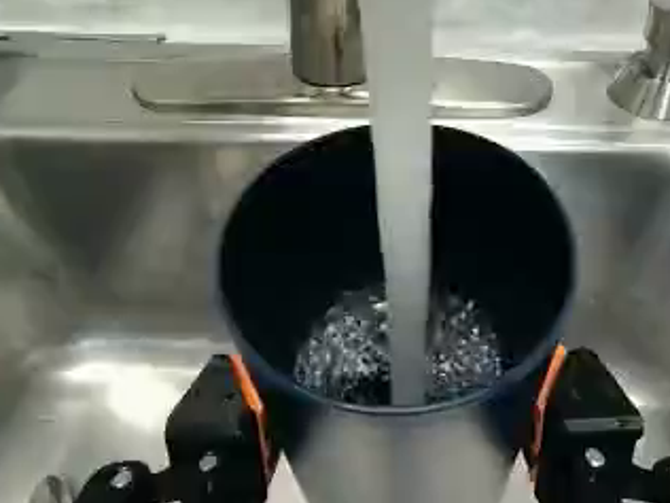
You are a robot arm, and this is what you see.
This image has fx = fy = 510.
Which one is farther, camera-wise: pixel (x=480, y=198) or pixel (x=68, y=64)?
pixel (x=68, y=64)
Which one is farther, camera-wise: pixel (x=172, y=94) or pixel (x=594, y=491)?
pixel (x=172, y=94)
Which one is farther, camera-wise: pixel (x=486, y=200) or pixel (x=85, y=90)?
pixel (x=85, y=90)
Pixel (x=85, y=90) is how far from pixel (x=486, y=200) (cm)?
30.2 centimetres
